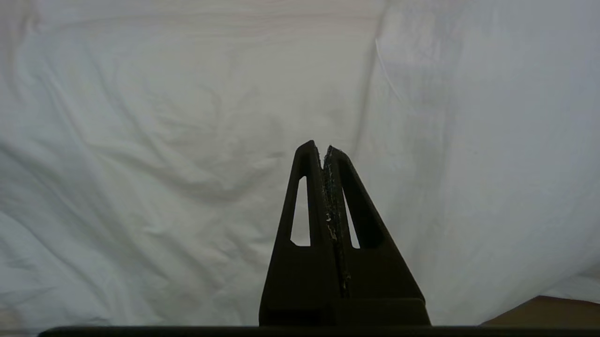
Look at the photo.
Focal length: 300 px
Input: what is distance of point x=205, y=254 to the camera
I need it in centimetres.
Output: 33.7
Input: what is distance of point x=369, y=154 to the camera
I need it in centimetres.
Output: 29.9
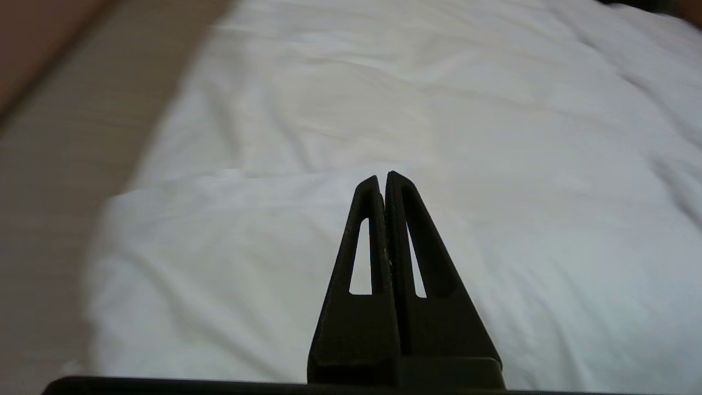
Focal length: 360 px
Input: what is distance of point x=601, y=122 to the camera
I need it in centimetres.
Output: 84.1
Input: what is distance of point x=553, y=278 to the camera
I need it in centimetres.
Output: 49.7
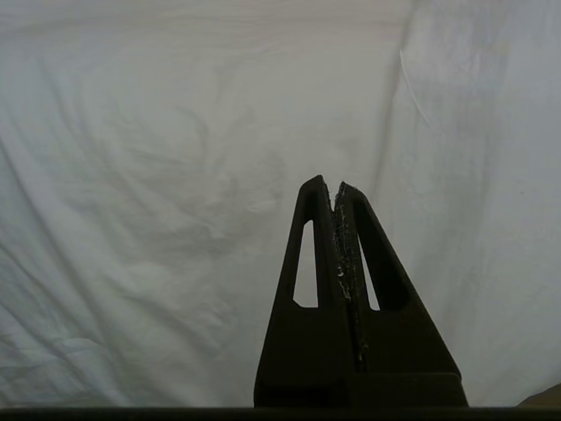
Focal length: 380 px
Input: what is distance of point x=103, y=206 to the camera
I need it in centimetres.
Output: 34.5
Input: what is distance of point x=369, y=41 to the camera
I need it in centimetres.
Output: 36.0
